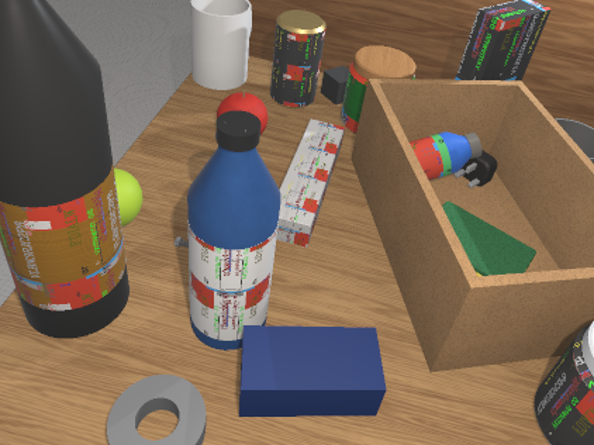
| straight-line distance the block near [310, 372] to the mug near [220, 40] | 47 cm |
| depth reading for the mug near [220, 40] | 73 cm |
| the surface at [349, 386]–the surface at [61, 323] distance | 24 cm |
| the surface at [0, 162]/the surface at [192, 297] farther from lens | the surface at [192, 297] |
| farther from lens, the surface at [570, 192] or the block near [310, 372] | the surface at [570, 192] |
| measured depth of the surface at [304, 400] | 45 cm |
